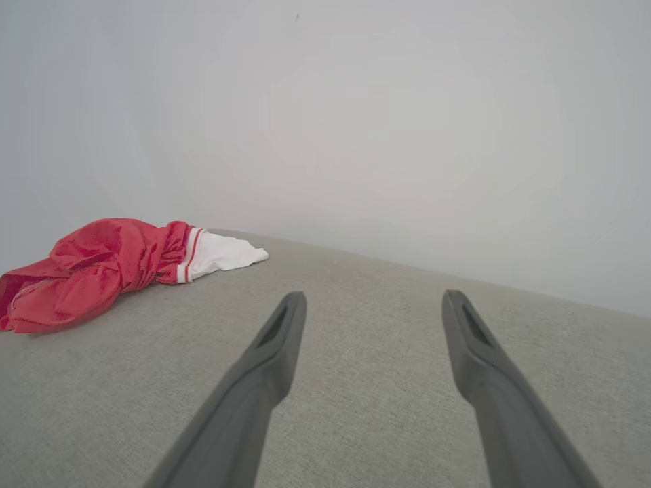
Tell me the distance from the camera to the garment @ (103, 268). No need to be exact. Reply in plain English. The garment @ (103, 268) lies at roughly 0.47 meters from the camera.
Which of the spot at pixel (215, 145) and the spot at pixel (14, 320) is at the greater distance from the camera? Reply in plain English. Checking the spot at pixel (215, 145) against the spot at pixel (14, 320), the farther from the camera turns out to be the spot at pixel (215, 145).
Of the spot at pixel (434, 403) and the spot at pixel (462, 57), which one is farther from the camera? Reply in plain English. Between the spot at pixel (462, 57) and the spot at pixel (434, 403), the one lying at greater depth is the spot at pixel (462, 57).
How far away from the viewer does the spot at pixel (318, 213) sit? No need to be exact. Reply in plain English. The distance between the lens and the spot at pixel (318, 213) is 0.71 meters.
